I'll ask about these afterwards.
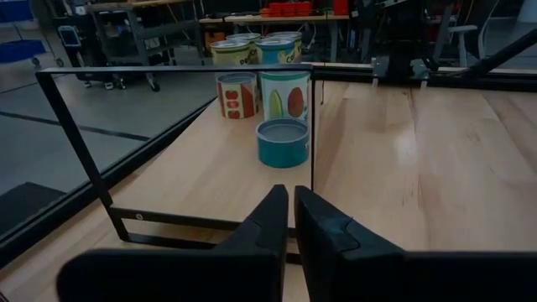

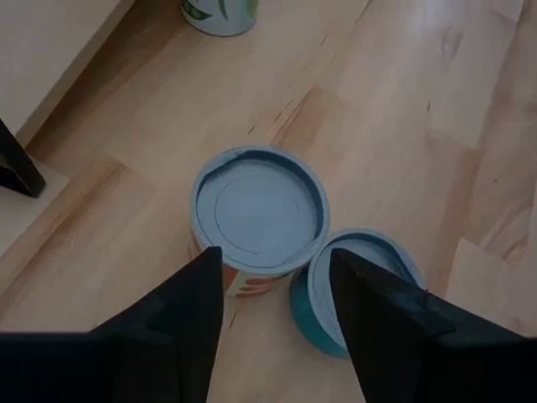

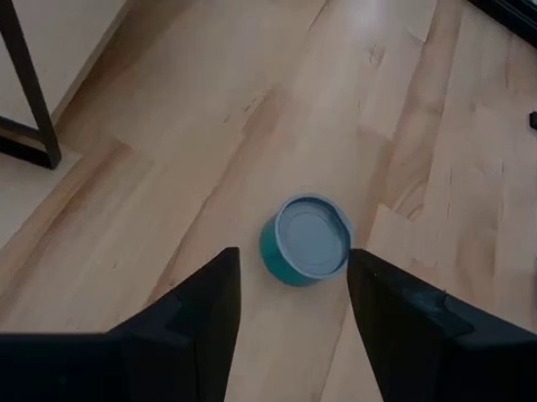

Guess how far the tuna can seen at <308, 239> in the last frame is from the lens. The tuna can seen at <308, 239> in the last frame sits about 0.27m away.
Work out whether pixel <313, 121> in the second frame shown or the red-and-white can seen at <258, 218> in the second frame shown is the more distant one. It would be pixel <313, 121> in the second frame shown.
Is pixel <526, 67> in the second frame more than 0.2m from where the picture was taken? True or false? true
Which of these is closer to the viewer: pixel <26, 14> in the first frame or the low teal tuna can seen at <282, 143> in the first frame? the low teal tuna can seen at <282, 143> in the first frame
